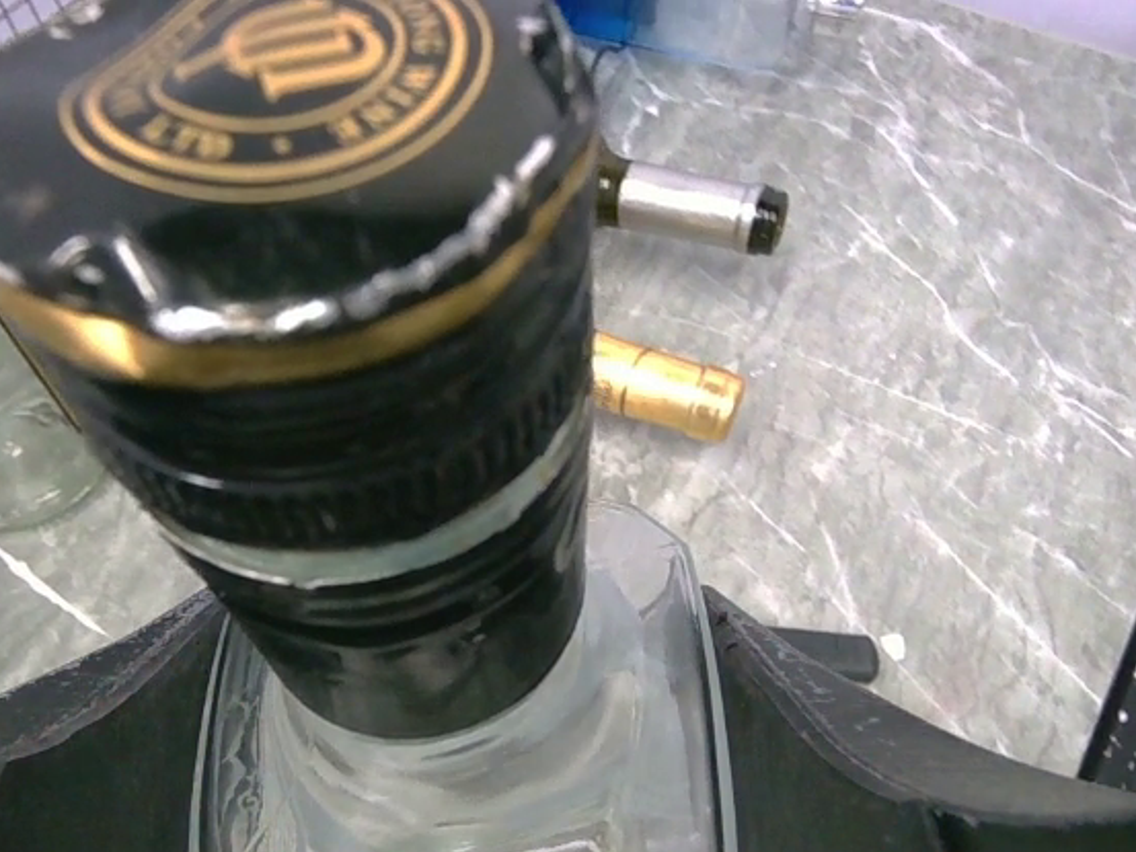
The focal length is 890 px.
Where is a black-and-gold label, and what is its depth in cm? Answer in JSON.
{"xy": [274, 97], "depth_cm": 5.6}
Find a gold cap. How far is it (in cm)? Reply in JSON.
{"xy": [656, 386], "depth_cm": 34.4}
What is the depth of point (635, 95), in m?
0.52
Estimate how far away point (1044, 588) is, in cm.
34.8
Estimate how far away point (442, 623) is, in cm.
8.0
